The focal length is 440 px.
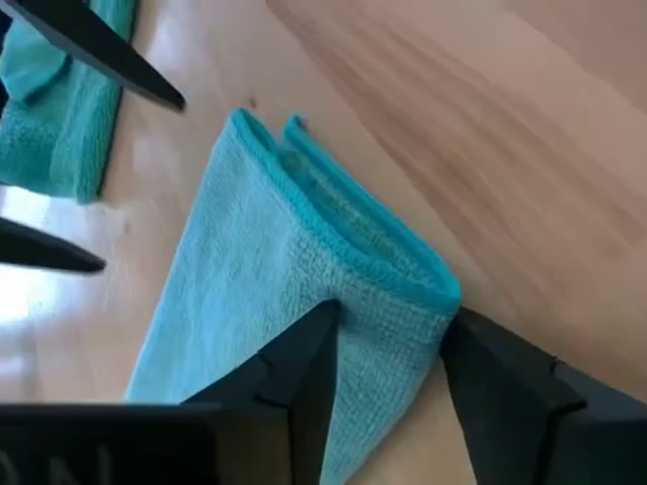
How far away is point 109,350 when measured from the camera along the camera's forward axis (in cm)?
25.6

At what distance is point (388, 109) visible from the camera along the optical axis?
0.393 feet

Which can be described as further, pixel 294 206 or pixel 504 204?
pixel 294 206

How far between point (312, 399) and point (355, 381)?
4.6 cm

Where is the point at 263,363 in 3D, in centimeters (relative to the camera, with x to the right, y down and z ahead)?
(-1.0, 2.0, 7.1)

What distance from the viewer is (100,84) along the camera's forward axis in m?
0.261

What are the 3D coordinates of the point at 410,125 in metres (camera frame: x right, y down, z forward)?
(0.023, -0.031, 0.114)

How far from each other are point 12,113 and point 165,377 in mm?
232

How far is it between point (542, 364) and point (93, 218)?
278 mm

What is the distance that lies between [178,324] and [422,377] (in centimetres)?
11.9

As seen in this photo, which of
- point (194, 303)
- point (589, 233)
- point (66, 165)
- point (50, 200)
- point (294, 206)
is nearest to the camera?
point (589, 233)

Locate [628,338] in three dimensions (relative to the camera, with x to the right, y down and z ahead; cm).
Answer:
(5.8, 1.8, 7.7)

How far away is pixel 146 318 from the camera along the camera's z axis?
223 mm

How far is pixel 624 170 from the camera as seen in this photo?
79 millimetres

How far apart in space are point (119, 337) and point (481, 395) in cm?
21.6

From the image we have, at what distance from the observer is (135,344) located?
0.231 m

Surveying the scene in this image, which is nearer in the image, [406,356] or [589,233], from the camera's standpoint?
[589,233]

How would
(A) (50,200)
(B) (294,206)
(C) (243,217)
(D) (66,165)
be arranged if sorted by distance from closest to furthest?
(B) (294,206) < (C) (243,217) < (D) (66,165) < (A) (50,200)

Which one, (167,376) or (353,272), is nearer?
(353,272)

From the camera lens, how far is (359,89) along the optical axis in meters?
0.128

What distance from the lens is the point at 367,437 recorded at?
115mm

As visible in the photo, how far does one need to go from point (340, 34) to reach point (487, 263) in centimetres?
8.4

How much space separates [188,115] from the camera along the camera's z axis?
7.84 inches
